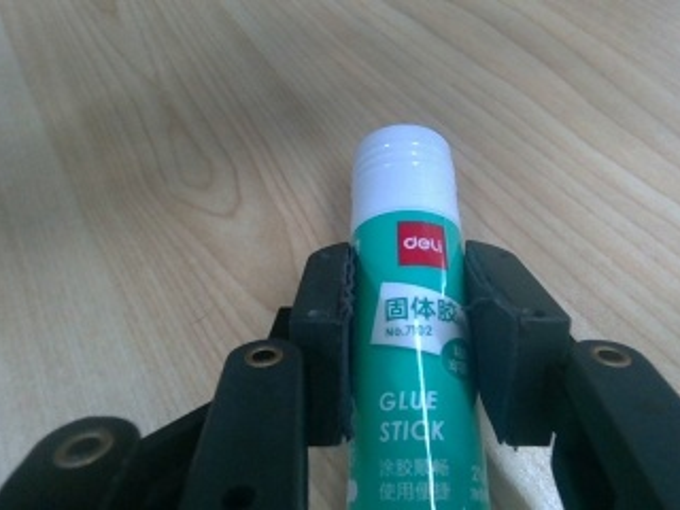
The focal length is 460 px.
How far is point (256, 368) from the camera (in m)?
0.065
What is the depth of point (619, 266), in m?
0.117
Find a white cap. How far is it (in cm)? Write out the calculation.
Pixel: (402, 179)
Edges: (353, 179), (453, 175)
Size in the image = √((453 − 353)² + (179 − 175)²) = 100 px
Physical size ≈ 2.2 cm
Depth = focal length × physical size ÷ size in the image = 460 × 2.2 ÷ 100 = 10.1 cm
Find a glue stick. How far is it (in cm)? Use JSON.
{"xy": [417, 455], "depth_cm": 7.0}
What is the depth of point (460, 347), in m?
0.081
